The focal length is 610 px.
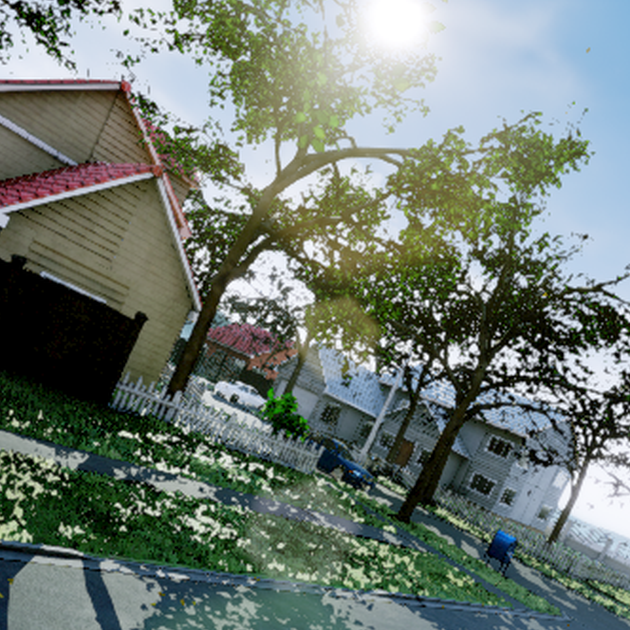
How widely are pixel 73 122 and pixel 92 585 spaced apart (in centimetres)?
1961

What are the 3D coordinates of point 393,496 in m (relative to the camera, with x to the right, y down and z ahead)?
(3.85, 8.95, 28.31)

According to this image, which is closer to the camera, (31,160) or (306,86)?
(306,86)

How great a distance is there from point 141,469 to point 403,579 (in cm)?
559

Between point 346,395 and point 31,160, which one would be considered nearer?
point 31,160

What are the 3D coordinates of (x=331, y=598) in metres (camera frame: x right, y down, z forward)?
(0.25, 4.39, 8.69)

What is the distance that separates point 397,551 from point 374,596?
178 inches

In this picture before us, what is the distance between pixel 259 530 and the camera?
10.3 meters

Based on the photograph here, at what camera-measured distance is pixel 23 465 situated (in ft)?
26.9

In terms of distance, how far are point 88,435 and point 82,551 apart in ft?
17.4

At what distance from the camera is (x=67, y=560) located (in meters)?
6.16

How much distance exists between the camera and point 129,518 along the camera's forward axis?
8049 mm

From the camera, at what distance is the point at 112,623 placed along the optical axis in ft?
17.0

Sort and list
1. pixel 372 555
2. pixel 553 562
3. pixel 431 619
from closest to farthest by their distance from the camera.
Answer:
pixel 431 619, pixel 372 555, pixel 553 562

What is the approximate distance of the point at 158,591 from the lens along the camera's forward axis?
6.32 meters

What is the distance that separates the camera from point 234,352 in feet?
201

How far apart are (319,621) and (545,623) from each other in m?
9.35

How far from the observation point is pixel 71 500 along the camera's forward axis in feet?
25.1

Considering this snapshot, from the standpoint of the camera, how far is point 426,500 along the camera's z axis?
100 ft

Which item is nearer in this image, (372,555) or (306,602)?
(306,602)

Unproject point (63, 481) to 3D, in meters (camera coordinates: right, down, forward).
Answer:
(-3.55, 2.40, 8.32)

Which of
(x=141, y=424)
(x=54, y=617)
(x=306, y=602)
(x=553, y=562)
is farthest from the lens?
(x=553, y=562)

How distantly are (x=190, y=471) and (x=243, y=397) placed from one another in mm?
31479
